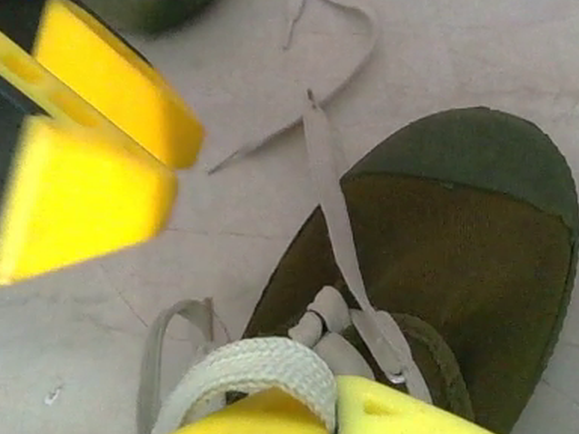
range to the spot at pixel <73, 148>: 4.3 inches
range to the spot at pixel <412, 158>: 8.7 inches
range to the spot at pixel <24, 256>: 4.4 inches
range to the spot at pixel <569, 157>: 9.4 inches
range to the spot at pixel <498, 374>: 7.0 inches
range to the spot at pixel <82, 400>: 10.6 inches
